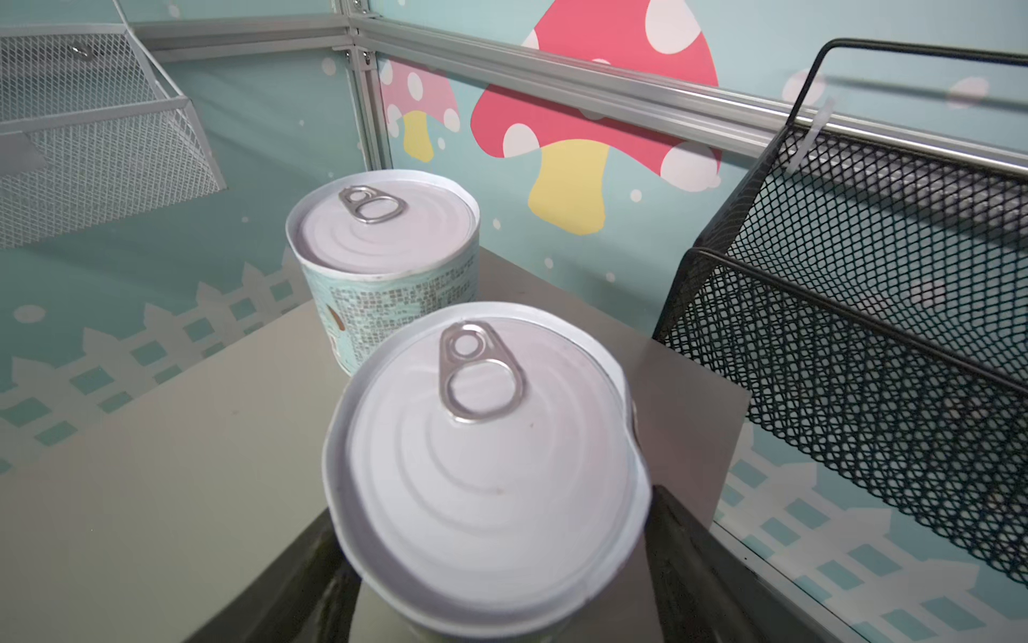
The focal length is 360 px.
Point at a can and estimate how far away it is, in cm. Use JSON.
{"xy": [483, 470], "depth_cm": 7.2}
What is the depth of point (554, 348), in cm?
9.4
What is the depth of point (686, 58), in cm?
28.6
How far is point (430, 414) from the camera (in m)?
0.081
